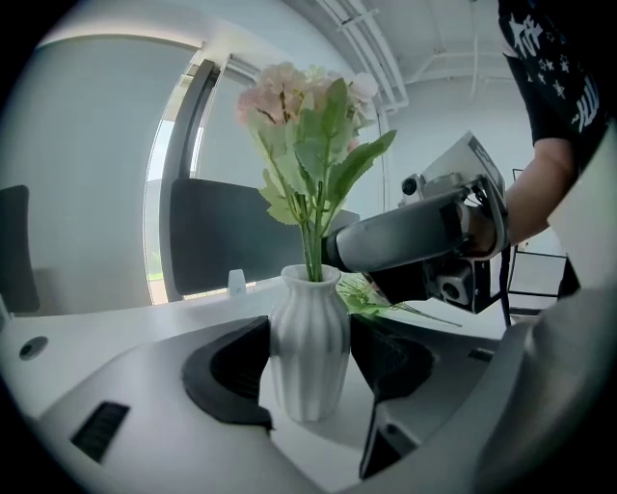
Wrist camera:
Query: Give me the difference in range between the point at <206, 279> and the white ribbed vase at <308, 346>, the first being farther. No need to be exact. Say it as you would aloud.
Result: Eight inches
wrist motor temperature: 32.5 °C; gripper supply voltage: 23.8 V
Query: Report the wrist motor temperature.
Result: The wrist motor temperature is 32.5 °C.
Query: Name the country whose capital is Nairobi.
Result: Nairobi is the capital of Kenya.
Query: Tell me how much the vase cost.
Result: Can't tell from the photo.
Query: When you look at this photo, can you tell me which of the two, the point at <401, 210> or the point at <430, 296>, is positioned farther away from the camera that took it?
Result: The point at <430, 296>
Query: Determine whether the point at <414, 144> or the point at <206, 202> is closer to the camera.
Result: The point at <206, 202>
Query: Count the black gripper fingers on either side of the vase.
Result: Two.
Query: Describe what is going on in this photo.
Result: A white ribbed vase holding pale pink flowers with green leaves stands on a white table between the gripper's black fingers. Behind it, a person in a dark shirt with white print is holding another grey and black device. The room is bright, with pale walls and pipes along the white ceiling.
